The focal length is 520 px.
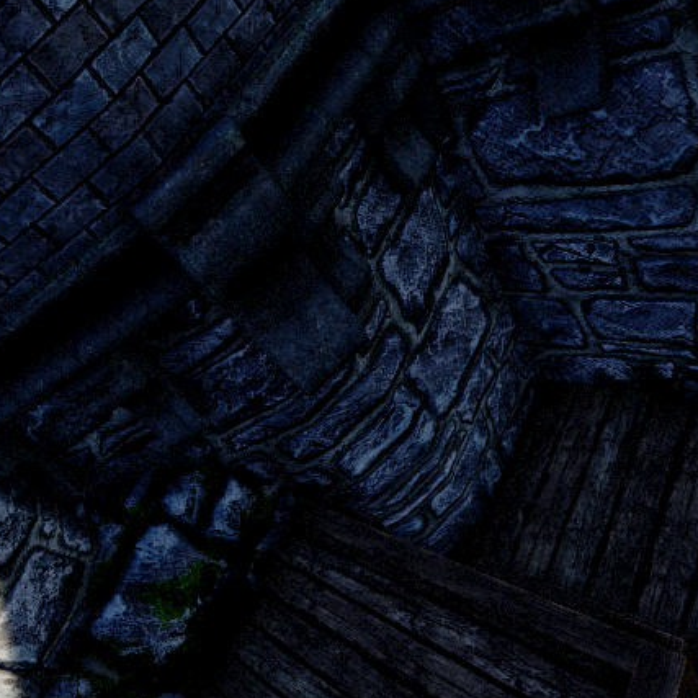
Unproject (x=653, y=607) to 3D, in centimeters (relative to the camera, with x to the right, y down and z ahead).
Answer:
(234, 203, 420)

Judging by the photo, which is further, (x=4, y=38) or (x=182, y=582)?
(x=182, y=582)

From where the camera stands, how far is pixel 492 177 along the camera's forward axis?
4.12 meters

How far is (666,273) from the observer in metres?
4.15

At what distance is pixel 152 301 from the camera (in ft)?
7.58

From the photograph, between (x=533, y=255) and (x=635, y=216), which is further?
(x=533, y=255)

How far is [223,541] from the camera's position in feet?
11.3

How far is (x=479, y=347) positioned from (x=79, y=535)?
3591 mm

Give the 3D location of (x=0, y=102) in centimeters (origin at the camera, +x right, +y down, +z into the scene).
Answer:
(-112, -79, 163)

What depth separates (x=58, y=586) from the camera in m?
2.93

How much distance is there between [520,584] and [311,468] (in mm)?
2317

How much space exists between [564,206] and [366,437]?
86.1 inches

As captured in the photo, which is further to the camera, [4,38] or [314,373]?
[314,373]

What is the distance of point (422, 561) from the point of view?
3.10 m

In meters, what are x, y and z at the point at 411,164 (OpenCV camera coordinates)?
(0.37, -1.17, 3.55)

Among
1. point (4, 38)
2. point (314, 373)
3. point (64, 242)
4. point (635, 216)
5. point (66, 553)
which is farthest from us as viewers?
point (635, 216)

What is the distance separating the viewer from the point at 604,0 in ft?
9.71

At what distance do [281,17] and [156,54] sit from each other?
25.9 inches

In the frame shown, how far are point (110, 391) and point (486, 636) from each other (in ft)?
7.68

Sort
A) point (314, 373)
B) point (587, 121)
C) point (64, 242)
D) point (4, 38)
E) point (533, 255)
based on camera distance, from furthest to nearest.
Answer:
point (533, 255)
point (587, 121)
point (314, 373)
point (64, 242)
point (4, 38)

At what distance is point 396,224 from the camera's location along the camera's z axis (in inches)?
149

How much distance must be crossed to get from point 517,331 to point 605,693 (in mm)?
3533

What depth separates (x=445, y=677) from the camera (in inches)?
105
